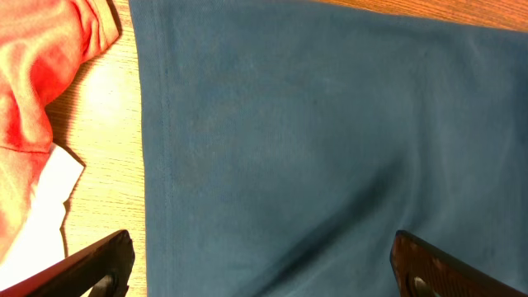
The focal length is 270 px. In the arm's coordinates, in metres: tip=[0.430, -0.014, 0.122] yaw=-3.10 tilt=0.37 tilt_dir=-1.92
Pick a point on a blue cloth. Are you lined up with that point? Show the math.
Blue cloth: pixel (336, 115)
Where the gripper would land: (240, 170)
Gap right in the picture ≈ 0.083 m
Gap up in the picture ≈ 0.047 m
Picture right, in the arm's axes = (cos(yaw), sin(yaw)) = (cos(-3.10), sin(-3.10)) = (-0.999, -0.042)
Picture up, in the arm's axes = (-sin(yaw), cos(yaw)) = (0.042, -0.999)
Move = gap right × picture right + gap up × picture up = 0.083 × (-0.999, -0.042) + 0.047 × (0.042, -0.999) = (-0.081, -0.050) m
Target = tip + move = (0.430, -0.014) + (-0.081, -0.050) = (0.349, -0.064) m
Length of the move = √((-0.081)² + (-0.050)²) = 0.095 m
Lined up (within 0.02 m)? 0.095 ≥ 0.02, so no
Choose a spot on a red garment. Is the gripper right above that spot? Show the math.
Red garment: pixel (58, 32)
Where the gripper would land: (240, 170)
Gap right in the picture ≈ -0.122 m
Gap up in the picture ≈ 0.099 m
Picture right, in the arm's axes = (cos(yaw), sin(yaw)) = (cos(-3.10), sin(-3.10)) = (-0.999, -0.042)
Picture up, in the arm's axes = (-sin(yaw), cos(yaw)) = (0.042, -0.999)
Move = gap right × picture right + gap up × picture up = -0.122 × (-0.999, -0.042) + 0.099 × (0.042, -0.999) = (0.126, -0.094) m
Target = tip + move = (0.430, -0.014) + (0.126, -0.094) = (0.556, -0.108) m
Length of the move = √(0.126² + (-0.094)²) = 0.157 m
Lined up (within 0.02 m)? 0.157 ≥ 0.02, so no
